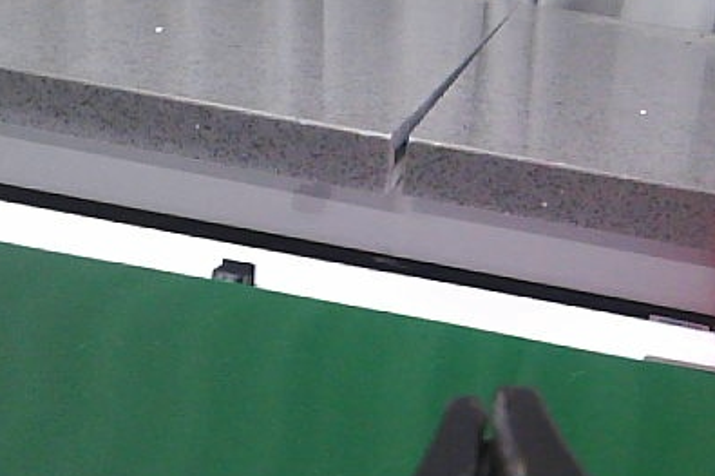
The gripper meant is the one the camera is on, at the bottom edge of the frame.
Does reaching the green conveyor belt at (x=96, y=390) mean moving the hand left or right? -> Left
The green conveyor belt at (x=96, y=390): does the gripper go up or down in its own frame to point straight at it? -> Down
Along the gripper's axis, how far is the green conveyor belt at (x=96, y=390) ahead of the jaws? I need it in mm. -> About 177 millimeters
